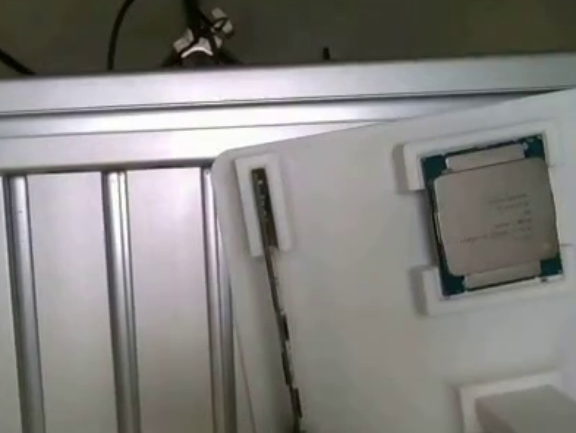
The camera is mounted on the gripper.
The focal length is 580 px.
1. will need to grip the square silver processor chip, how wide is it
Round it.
Roughly 4 cm.
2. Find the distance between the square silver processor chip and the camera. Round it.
I'd say 21 cm.
